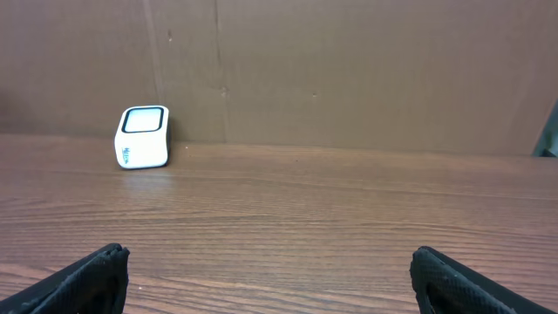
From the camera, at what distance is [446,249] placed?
1.149 feet

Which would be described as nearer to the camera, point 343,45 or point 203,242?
point 203,242

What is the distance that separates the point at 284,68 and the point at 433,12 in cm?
28.3

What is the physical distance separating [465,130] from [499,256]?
326 mm

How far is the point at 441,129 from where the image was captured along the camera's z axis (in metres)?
0.589

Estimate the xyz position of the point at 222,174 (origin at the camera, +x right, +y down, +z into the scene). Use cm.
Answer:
(-9.8, 3.5, 51.6)

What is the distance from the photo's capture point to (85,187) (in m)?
0.472

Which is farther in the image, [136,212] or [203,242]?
[136,212]

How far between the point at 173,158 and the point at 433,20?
55.4cm

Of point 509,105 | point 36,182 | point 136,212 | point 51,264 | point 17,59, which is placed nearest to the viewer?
point 51,264

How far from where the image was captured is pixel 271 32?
1.768 feet

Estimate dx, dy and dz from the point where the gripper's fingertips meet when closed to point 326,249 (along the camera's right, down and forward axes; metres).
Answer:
(0.062, 0.081, 0.254)

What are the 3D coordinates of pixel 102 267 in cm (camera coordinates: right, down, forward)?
(-4.8, 3.1, 7.7)

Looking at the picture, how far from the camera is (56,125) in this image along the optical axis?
68.0 centimetres

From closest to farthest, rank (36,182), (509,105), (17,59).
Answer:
(36,182)
(509,105)
(17,59)

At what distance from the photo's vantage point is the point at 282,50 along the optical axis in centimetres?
55.1

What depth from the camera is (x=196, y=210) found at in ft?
1.371

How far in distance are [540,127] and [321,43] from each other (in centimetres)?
47.7

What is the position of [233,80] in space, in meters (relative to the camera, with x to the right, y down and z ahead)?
(-0.090, -0.155, 0.587)

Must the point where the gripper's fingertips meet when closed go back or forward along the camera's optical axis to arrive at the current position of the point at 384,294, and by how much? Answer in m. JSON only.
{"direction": "forward", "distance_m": 0.197}

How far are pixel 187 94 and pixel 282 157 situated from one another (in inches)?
9.67

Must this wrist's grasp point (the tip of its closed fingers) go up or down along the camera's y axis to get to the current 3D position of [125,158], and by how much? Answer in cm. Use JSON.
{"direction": "up", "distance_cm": 3.0}

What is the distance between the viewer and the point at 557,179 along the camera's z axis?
20.18 inches

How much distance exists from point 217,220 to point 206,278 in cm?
10.1

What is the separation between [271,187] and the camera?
1.566 feet

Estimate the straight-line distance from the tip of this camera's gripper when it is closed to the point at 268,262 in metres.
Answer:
0.252

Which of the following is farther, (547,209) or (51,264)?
(547,209)
